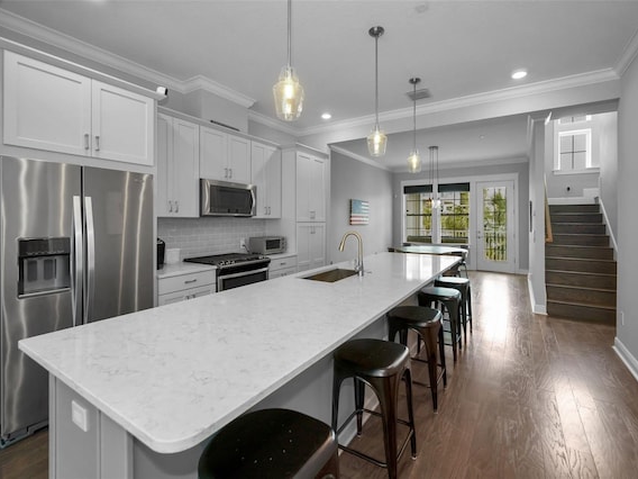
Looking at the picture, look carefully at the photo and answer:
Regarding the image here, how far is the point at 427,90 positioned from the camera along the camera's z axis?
12.8 feet

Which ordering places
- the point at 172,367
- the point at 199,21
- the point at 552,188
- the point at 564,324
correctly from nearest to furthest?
the point at 172,367 → the point at 199,21 → the point at 564,324 → the point at 552,188

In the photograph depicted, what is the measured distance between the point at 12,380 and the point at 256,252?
260cm

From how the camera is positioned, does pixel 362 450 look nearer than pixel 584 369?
Yes

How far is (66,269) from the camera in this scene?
234 centimetres

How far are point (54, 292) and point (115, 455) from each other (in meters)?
1.77

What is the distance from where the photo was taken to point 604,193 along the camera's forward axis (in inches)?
228

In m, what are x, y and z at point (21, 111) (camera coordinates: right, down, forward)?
(-1.86, -0.80, 2.21)

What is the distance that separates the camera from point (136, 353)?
1.15 m

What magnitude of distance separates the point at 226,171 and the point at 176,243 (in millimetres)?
977

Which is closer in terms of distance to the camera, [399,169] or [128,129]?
[128,129]

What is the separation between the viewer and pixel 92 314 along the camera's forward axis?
2417mm

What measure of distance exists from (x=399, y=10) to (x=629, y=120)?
235 cm

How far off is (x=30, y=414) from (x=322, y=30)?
3.39 metres

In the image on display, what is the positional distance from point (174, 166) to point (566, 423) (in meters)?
3.82

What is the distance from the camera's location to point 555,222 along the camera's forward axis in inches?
235

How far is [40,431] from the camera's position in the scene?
88.1 inches

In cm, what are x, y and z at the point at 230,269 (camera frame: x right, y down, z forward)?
(-91, 31, 356)

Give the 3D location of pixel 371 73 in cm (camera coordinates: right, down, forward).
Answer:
(56, -175, 353)

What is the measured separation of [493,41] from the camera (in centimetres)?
287

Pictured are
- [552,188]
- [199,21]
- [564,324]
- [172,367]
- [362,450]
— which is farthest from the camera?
[552,188]

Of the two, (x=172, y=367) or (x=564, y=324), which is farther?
(x=564, y=324)

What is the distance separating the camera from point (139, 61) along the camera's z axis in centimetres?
334
